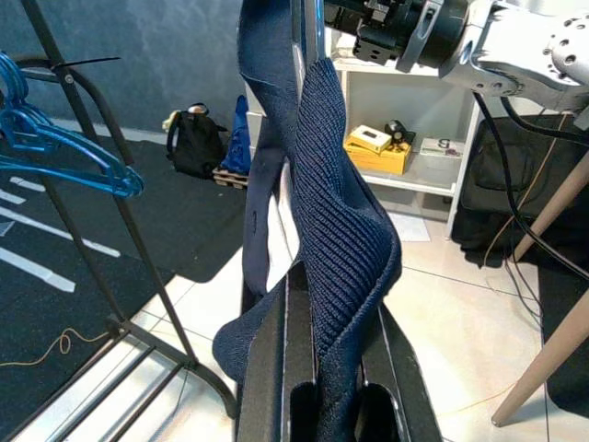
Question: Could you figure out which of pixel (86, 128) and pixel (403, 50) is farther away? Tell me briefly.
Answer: Pixel (86, 128) is farther.

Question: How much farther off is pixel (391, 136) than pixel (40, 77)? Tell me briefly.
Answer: Close to 92.0 centimeters.

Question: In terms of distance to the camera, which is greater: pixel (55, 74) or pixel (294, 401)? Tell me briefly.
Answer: Pixel (55, 74).

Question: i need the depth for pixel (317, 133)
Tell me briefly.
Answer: Roughly 8.5 centimeters.

